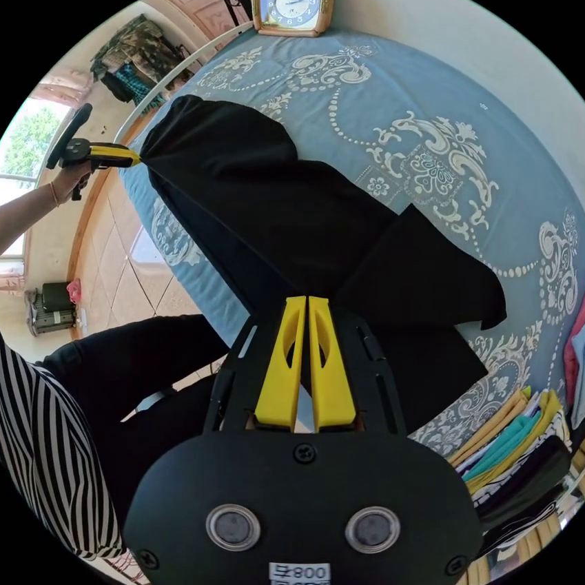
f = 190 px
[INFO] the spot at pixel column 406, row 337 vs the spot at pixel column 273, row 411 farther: The spot at pixel column 406, row 337.
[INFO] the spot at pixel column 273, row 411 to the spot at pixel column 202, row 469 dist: 31 mm.
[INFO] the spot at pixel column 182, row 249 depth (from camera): 353 mm.
